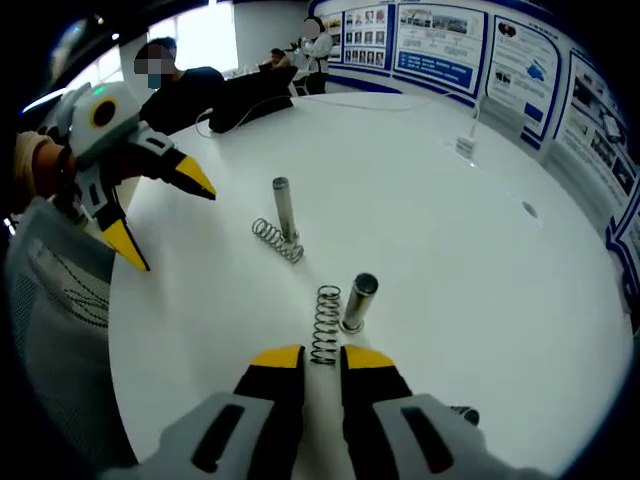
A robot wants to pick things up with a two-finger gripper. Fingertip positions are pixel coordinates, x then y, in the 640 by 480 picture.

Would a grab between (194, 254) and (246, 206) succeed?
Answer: No

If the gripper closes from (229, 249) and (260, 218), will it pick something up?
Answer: No

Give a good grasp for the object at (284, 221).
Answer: [[259, 218], [302, 200]]

